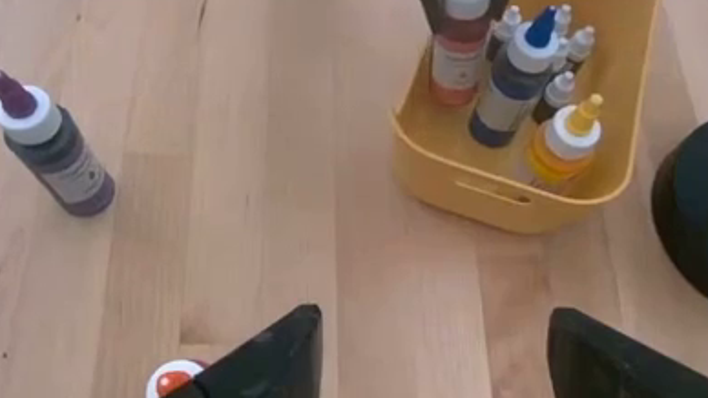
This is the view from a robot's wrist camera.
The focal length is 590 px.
Q: If rows were numbered upward starting from the bottom edge, which of the yellow-topped bottle seen at x=561, y=148 or the blue-capped bottle seen at x=520, y=72 would be in a lower-numbered row?
A: the yellow-topped bottle
Q: Which way should the blue-capped bottle seen at x=520, y=72 slide to get closer to the centre of the photo, left or right?
A: left
